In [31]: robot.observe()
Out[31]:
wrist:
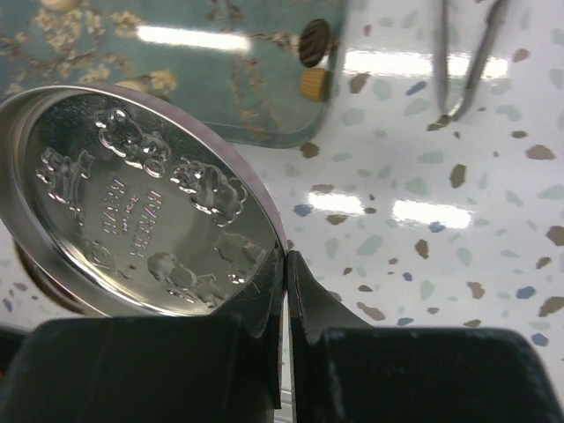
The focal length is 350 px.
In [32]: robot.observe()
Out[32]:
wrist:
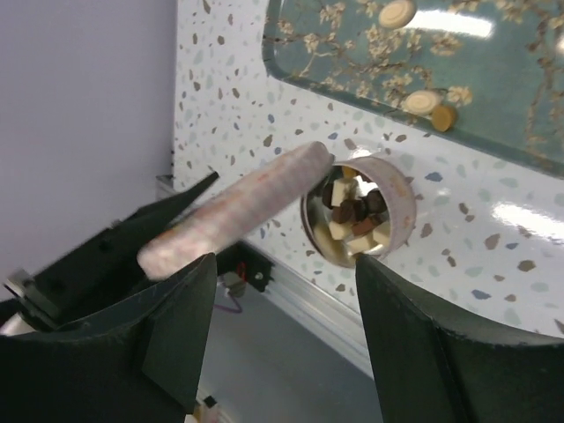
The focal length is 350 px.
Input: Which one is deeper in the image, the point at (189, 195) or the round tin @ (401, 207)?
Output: The round tin @ (401, 207).
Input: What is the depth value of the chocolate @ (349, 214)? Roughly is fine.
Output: About 44cm.
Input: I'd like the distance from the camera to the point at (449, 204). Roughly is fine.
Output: About 40cm.
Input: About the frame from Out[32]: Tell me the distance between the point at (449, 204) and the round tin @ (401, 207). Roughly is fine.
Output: About 6cm.
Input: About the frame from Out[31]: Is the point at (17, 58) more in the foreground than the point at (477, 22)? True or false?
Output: False.
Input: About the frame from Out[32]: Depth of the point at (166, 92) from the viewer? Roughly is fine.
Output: About 75cm.
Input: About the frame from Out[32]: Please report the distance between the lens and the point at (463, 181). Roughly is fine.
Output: About 38cm.
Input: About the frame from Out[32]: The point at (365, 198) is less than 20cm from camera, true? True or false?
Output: False.
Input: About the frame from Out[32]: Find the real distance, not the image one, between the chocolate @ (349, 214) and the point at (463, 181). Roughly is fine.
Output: About 14cm.
